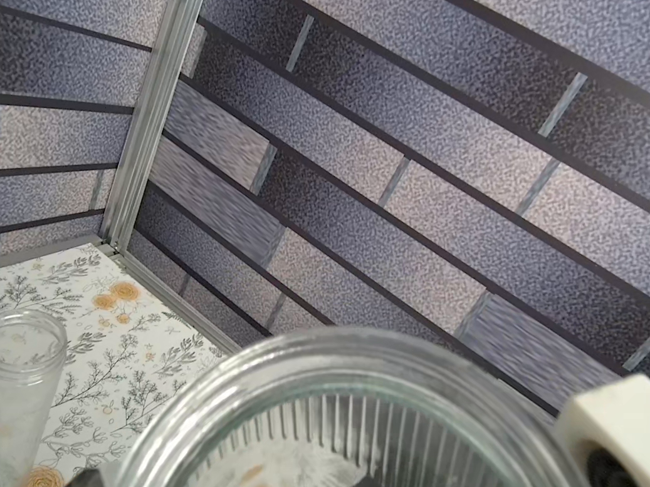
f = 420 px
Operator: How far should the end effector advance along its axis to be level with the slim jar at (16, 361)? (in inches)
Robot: 6.0 inches
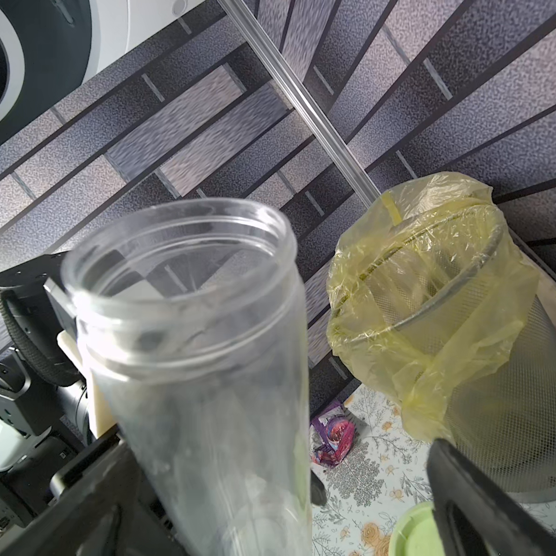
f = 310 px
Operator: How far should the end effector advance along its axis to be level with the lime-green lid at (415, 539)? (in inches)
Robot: 3.5 inches
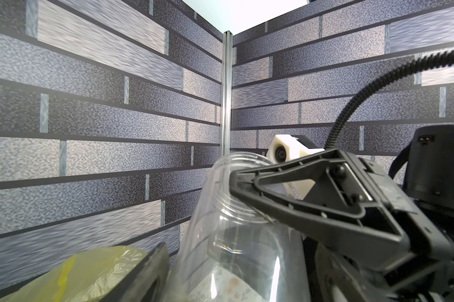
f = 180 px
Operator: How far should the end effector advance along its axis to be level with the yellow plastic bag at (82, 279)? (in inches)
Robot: 1.6 inches
